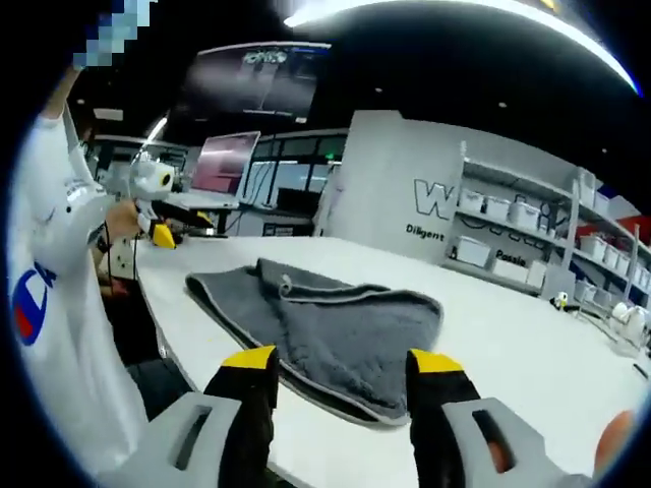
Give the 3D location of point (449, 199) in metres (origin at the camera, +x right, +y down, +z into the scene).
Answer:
(1.473, -0.698, 2.495)

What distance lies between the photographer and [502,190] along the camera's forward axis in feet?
6.890

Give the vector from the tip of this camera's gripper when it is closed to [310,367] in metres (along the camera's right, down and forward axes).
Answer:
(-0.036, 0.053, 0.055)

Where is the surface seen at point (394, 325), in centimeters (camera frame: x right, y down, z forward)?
(9.1, 11.6, 32.1)

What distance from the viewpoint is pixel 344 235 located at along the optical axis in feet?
10.196

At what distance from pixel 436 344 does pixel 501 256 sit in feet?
8.874

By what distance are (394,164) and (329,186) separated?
3.199 ft

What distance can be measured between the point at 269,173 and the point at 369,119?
2.724 meters

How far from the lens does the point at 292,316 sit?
0.879ft

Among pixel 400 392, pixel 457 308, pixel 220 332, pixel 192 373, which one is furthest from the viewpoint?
pixel 457 308

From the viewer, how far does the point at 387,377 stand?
0.196 meters

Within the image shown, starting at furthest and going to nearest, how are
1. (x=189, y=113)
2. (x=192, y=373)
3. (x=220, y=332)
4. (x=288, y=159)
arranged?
(x=288, y=159)
(x=189, y=113)
(x=220, y=332)
(x=192, y=373)

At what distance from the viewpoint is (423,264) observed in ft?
3.610

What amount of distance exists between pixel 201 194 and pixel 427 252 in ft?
8.690

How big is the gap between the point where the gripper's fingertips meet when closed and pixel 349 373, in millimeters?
81

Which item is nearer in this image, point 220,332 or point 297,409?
point 297,409

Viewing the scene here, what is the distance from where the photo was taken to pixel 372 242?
2989 millimetres

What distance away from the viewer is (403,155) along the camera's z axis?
8.882 feet

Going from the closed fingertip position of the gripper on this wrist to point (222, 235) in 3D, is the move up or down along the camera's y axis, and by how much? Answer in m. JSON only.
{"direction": "up", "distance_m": 0.119}

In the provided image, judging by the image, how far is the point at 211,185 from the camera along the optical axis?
651 millimetres

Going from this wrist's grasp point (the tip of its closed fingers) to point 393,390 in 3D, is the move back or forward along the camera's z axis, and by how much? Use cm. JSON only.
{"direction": "forward", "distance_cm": 4.8}

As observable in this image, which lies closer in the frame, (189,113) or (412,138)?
(189,113)

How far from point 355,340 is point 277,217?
236.4 centimetres

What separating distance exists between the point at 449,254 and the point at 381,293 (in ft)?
7.483

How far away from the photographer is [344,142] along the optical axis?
3.666 metres

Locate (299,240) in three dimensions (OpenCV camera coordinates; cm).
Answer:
(-17.6, -5.9, 101.1)

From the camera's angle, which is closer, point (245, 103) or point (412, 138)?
point (245, 103)
